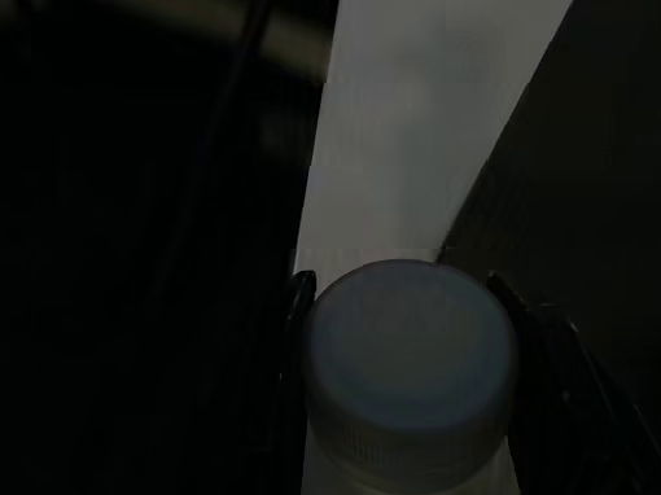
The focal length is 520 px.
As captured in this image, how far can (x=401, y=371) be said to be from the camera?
8.0 cm

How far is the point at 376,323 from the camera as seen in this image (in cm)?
8.8

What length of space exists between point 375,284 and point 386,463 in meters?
0.03

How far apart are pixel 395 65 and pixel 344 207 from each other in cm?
17.7

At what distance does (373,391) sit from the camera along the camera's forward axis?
78mm

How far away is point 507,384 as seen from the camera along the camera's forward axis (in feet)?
0.27

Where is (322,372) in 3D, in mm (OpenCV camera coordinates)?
(-1, 19, 81)

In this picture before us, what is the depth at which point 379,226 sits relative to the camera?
536mm

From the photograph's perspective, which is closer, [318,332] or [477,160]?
[318,332]

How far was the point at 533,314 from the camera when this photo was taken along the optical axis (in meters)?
0.08

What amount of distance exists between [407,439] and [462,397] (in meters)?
0.01

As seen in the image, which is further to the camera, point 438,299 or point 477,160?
point 477,160

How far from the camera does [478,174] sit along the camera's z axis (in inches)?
17.46

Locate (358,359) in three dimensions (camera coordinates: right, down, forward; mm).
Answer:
(4, 17, 82)

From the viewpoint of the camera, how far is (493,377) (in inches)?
3.17

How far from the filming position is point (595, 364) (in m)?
0.07

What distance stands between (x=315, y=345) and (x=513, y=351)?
32mm

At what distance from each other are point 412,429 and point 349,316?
2.1 centimetres

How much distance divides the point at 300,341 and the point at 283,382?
0.01 m

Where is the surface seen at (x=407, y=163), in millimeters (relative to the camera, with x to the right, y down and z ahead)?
(69, -74, 457)

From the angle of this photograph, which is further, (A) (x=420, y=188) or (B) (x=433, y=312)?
(A) (x=420, y=188)
